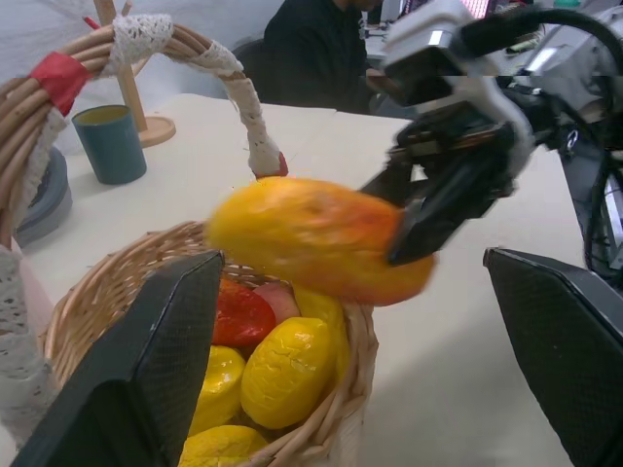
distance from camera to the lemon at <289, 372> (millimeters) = 227
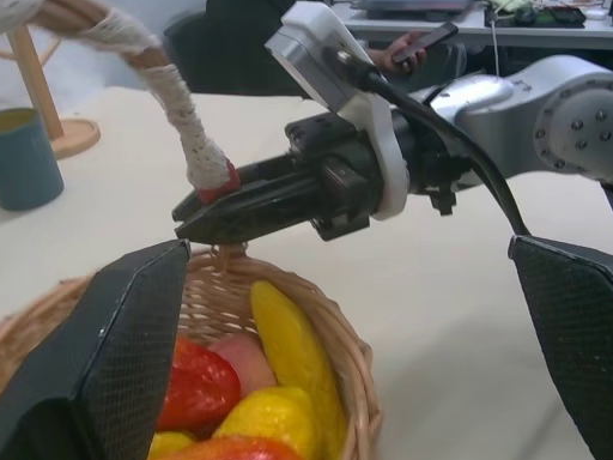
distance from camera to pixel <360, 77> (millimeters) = 206
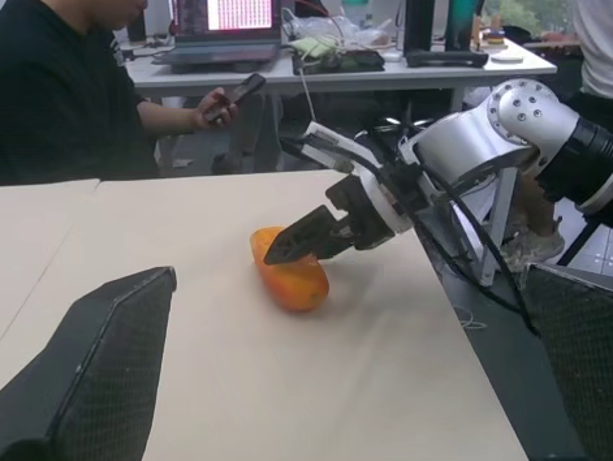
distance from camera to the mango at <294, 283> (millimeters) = 460
